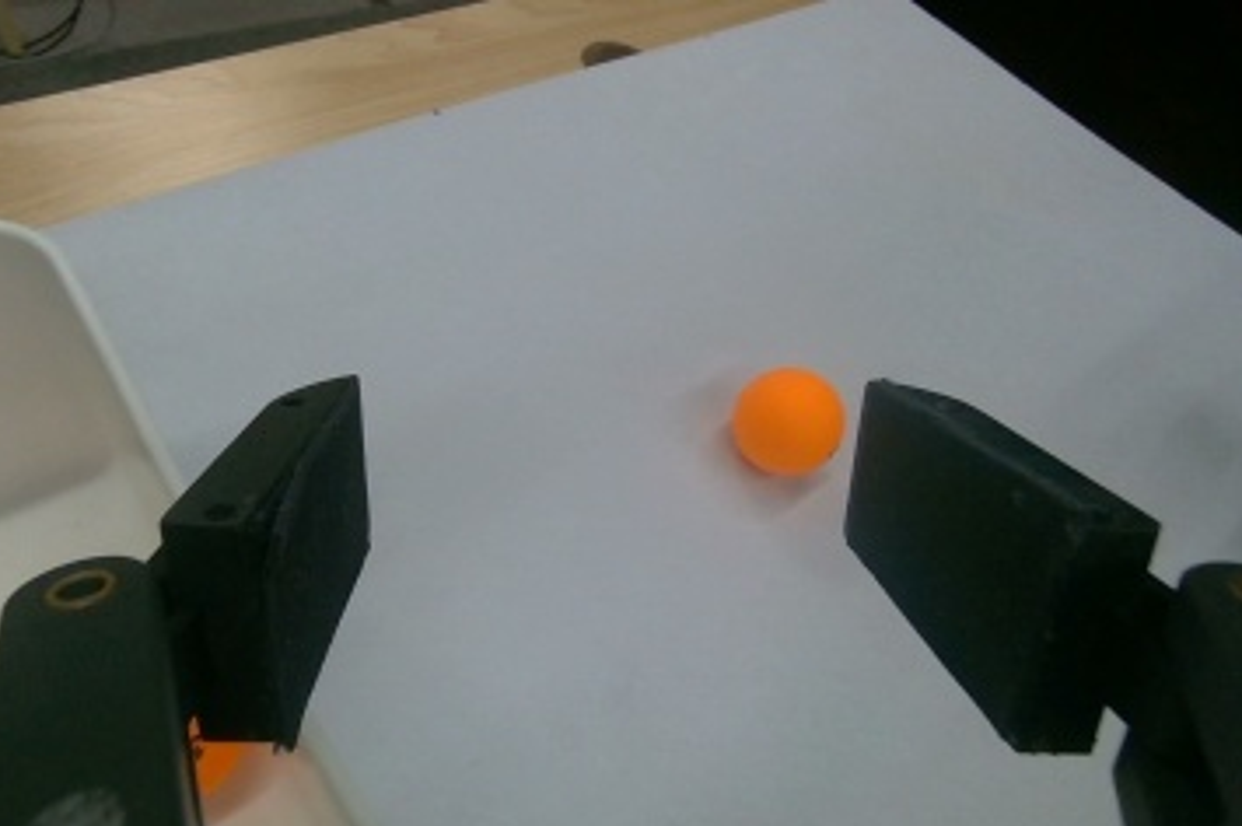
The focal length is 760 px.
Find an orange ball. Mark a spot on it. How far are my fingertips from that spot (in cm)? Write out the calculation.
Where the fingertips would meet: at (599, 433), depth ≈ 11.2 cm
Orange ball: at (785, 411), depth ≈ 27.0 cm
Forward = object depth - fingertip depth = 27.0 - 11.2 = 15.8 cm
Right of the fingertips ≈ 8.0 cm
Down from the fingertips ≈ -0.5 cm
Straight-line distance = sqrt(forward^2 + right^2 + down^2) = sqrt(15.8^2 + 8.0^2 + (-0.5)^2) = 17.7 cm
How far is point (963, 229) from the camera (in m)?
0.407
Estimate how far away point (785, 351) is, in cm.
33.3
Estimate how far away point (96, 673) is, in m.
0.056
